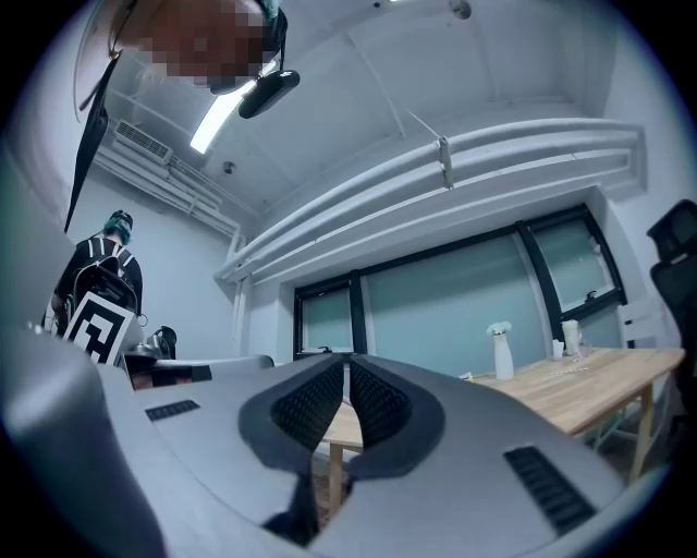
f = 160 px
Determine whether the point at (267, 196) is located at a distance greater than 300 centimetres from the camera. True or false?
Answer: False
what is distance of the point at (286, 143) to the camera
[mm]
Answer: 1647 millimetres
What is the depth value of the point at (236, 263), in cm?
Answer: 172.0 centimetres
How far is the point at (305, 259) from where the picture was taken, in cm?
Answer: 181.1 centimetres
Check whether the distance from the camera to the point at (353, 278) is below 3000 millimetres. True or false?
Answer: True
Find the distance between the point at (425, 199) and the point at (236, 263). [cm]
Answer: 206.0 centimetres
